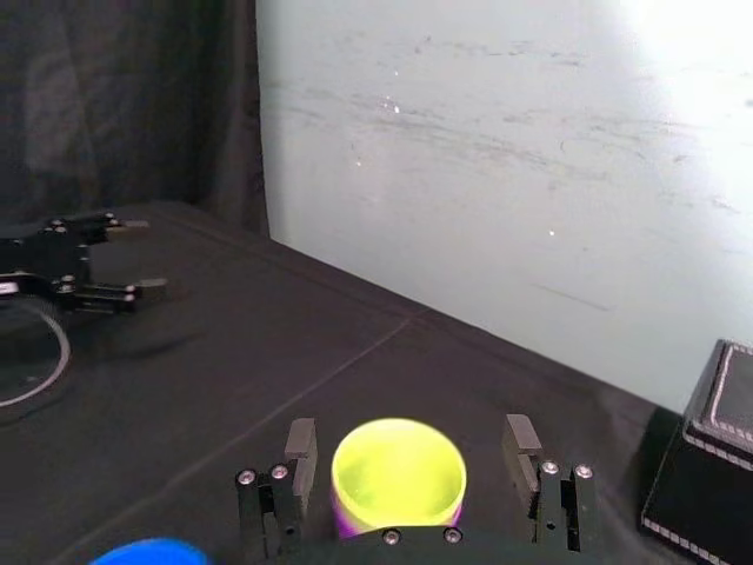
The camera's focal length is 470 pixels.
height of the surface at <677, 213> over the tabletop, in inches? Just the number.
4.4
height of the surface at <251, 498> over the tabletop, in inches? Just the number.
6.0
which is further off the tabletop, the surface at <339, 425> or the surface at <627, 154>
surface at <627, 154>
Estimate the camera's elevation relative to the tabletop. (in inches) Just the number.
10.6
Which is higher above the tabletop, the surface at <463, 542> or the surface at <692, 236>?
surface at <463, 542>
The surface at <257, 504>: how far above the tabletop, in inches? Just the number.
6.0
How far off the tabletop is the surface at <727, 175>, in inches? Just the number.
6.6
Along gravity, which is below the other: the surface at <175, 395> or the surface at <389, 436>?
surface at <175, 395>
